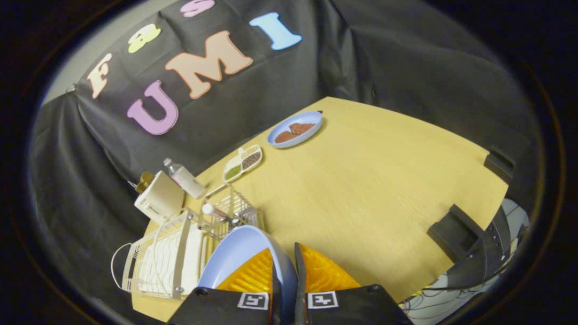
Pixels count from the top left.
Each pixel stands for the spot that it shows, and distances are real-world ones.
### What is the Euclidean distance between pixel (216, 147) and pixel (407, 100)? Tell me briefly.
roughly 1016 mm

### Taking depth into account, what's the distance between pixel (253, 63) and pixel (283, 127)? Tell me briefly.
~415 mm

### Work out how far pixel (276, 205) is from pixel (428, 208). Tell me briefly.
The distance is about 284 mm.

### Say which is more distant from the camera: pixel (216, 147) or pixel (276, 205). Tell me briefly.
It would be pixel (216, 147).

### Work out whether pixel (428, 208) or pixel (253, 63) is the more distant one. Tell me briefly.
Pixel (253, 63) is deeper.

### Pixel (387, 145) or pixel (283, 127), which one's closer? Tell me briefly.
Pixel (387, 145) is the nearer one.

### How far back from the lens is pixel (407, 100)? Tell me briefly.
Close to 665 mm.

